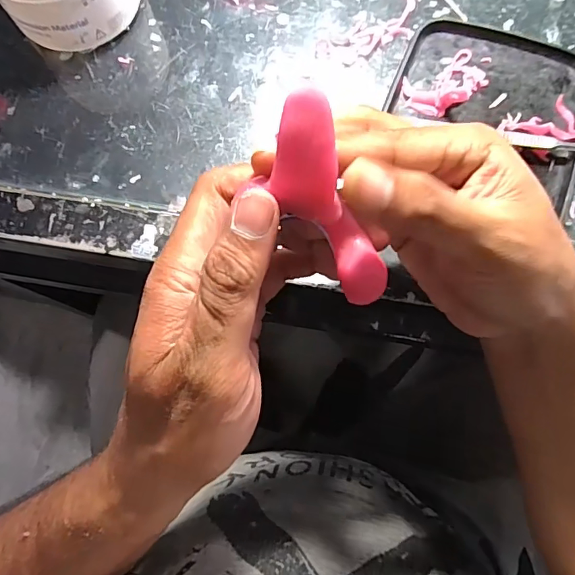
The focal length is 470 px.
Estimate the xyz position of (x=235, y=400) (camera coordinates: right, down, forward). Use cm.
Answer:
(-1.8, 3.9, 16.3)

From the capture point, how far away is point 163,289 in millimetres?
168

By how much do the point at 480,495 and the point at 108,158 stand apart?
440 mm

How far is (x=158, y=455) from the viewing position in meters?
0.172

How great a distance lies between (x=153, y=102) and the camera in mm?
303

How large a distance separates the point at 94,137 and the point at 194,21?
0.108 metres

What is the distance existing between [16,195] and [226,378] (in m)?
0.222

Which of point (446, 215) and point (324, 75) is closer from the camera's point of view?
point (446, 215)

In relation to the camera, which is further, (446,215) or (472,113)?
(472,113)

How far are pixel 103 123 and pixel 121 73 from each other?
3.9 cm

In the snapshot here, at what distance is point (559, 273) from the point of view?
6.94 inches

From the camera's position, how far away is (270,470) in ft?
1.151

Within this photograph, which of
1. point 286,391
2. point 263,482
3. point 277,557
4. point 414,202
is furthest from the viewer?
point 286,391

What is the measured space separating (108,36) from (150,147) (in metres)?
0.087

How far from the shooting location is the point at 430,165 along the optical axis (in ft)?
0.573

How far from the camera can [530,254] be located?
6.52 inches

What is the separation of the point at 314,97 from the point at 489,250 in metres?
0.080

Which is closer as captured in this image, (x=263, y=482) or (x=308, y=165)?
(x=308, y=165)

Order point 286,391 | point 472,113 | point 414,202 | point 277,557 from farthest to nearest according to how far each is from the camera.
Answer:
point 286,391 → point 472,113 → point 277,557 → point 414,202

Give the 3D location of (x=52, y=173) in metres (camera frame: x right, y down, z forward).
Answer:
(-0.150, -0.073, 0.295)

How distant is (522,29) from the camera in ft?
1.010

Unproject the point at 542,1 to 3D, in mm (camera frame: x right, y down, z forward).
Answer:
(177, -198, 314)

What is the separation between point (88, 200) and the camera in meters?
0.292
